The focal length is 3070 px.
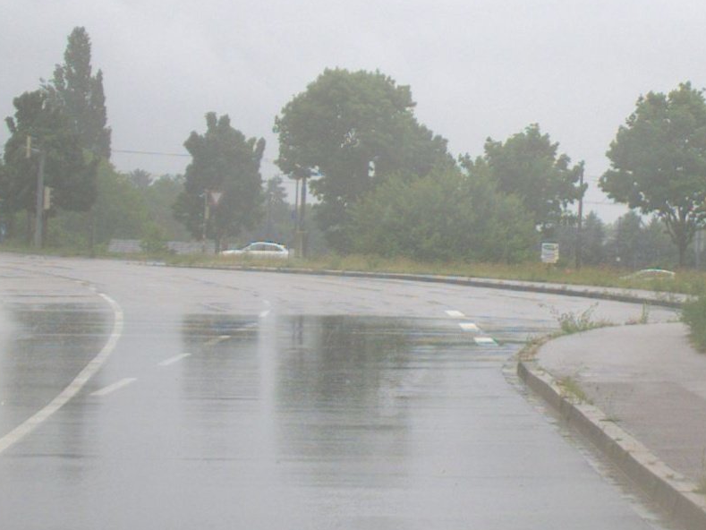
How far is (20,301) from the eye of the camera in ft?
129

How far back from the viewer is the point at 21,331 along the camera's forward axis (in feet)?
136

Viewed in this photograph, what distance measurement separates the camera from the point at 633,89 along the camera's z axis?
39295 millimetres

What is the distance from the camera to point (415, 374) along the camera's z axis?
39.4m

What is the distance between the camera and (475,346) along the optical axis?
39454 millimetres

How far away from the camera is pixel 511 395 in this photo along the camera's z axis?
39184 mm

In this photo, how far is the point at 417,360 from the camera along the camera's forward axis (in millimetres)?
39352
